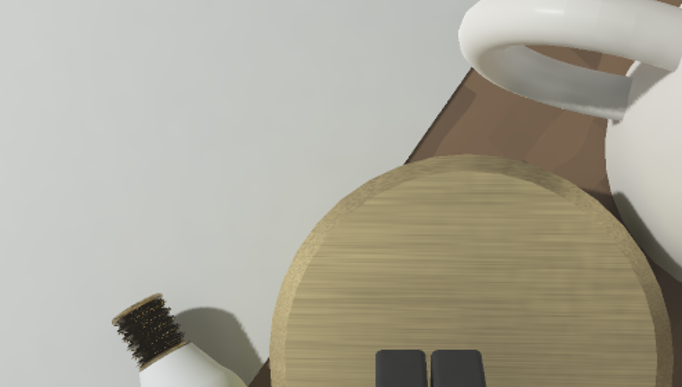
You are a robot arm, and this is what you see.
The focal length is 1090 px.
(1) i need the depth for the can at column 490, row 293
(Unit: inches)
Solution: 8.9 in.
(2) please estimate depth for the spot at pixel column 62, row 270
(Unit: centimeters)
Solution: 27.3 cm.
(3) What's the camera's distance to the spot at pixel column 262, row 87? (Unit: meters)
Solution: 0.271 m.
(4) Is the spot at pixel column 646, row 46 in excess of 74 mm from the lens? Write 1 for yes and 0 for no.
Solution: 1
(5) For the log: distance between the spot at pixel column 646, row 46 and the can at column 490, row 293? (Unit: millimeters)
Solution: 73 mm.
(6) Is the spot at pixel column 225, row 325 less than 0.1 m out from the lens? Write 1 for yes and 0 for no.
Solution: 0
